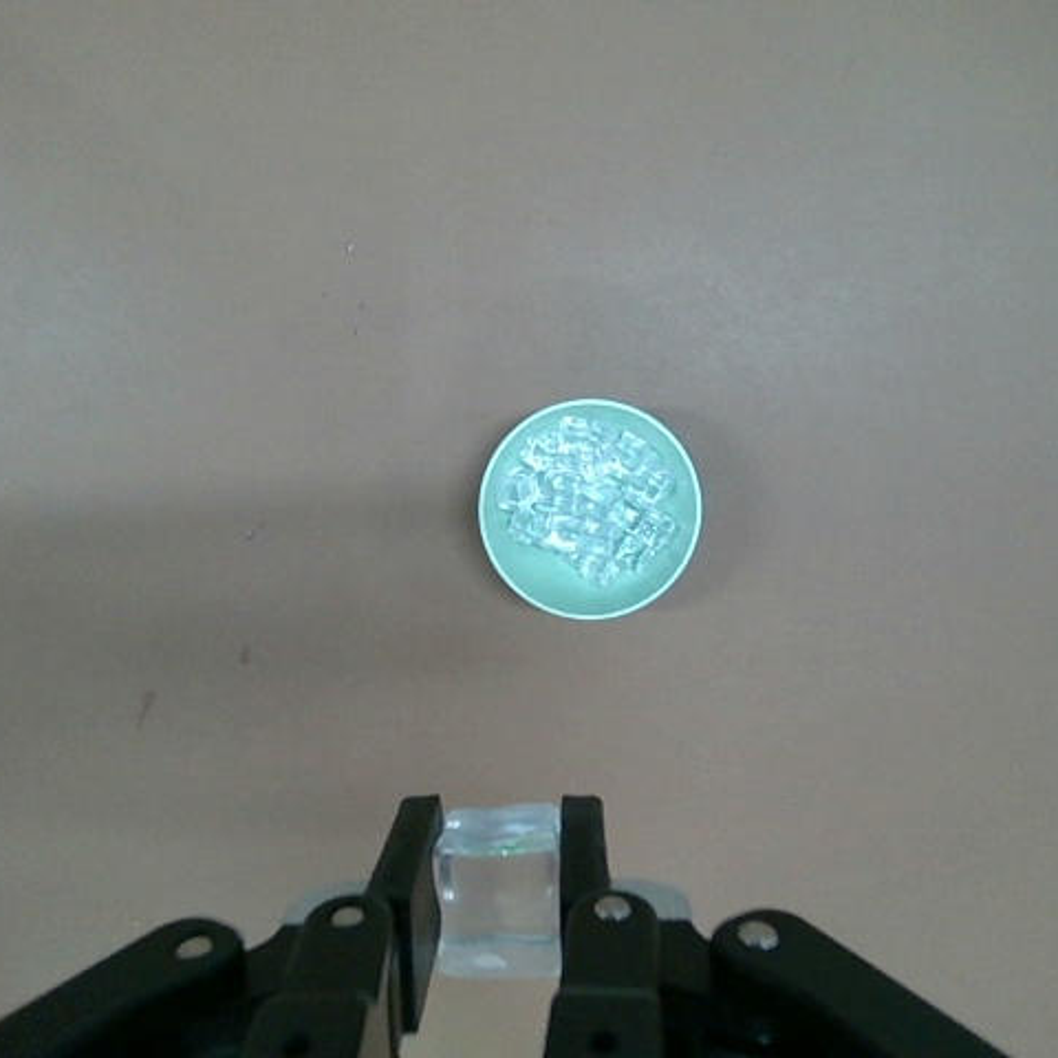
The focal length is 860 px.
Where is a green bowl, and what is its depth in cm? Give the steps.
Pixel: (538, 574)
Opposite edges: (479, 509), (702, 509)
Span in the image = 702 - 479 = 223 px
Actual span ≈ 13.6 cm
Depth = focal length · actual span / span in the image = 860 · 13.6 / 223 = 52.4 cm
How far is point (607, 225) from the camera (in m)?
0.537
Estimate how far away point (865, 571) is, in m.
0.571
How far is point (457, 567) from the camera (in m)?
0.575
